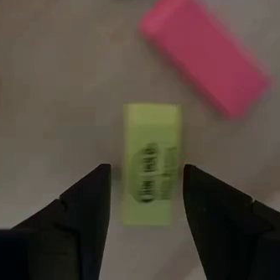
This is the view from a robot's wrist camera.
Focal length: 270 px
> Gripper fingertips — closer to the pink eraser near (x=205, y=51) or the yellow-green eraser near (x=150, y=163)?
The yellow-green eraser.
